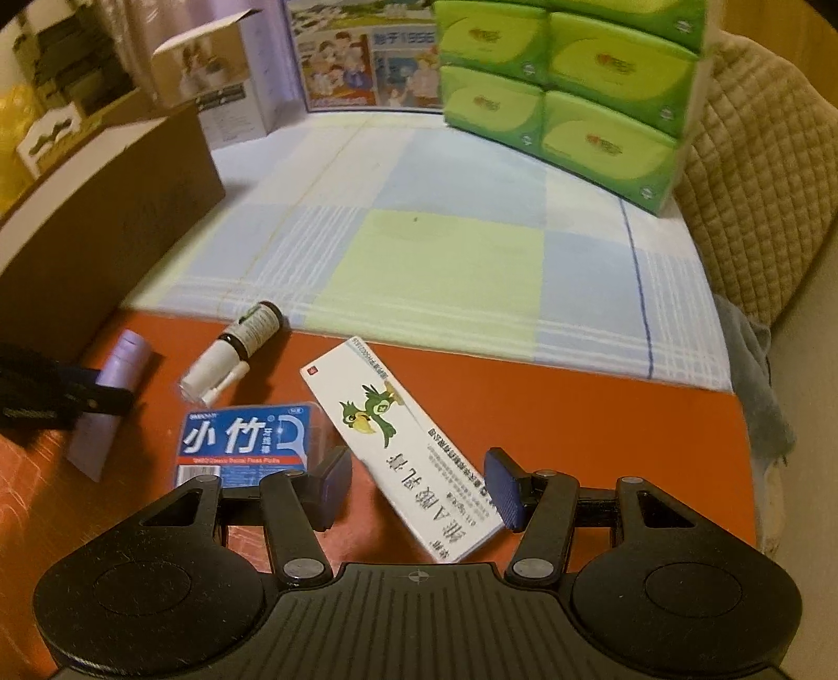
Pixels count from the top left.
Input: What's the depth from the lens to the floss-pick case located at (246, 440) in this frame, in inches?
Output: Looks like 6.9 in.
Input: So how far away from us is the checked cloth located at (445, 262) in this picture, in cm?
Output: That's 27.5 cm.
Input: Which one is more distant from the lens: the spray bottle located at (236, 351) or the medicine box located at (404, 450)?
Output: I think the spray bottle.
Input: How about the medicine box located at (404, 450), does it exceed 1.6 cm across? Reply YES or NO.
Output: YES
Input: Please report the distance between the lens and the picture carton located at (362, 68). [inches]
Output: The picture carton located at (362, 68) sits about 15.6 in away.
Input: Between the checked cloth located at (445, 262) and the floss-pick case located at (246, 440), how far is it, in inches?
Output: Estimated: 7.1 in.
